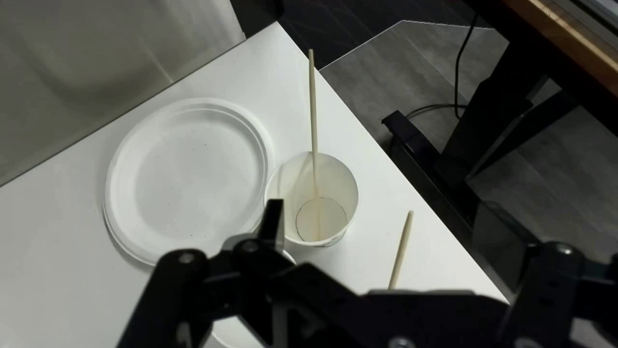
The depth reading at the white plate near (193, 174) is 46.3 centimeters.
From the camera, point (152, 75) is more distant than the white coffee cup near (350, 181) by 15.0 centimeters.
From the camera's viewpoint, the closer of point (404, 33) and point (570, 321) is point (570, 321).
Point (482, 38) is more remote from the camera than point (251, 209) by 107.5 centimeters.
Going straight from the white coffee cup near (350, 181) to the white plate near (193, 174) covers 22.8 centimeters.
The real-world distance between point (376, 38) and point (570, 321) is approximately 164.3 centimeters.
